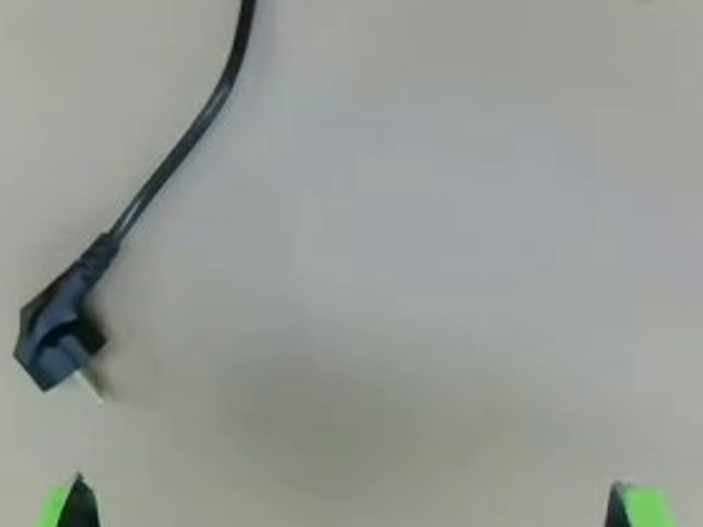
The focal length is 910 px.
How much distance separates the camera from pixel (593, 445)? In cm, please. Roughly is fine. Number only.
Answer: 37
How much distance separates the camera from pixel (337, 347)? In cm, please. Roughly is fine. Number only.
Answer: 38
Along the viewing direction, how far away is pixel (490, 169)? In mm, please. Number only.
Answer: 379
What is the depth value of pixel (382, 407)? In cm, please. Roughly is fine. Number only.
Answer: 38
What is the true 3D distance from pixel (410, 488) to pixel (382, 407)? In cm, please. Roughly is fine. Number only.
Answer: 4
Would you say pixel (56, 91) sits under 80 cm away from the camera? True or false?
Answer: true
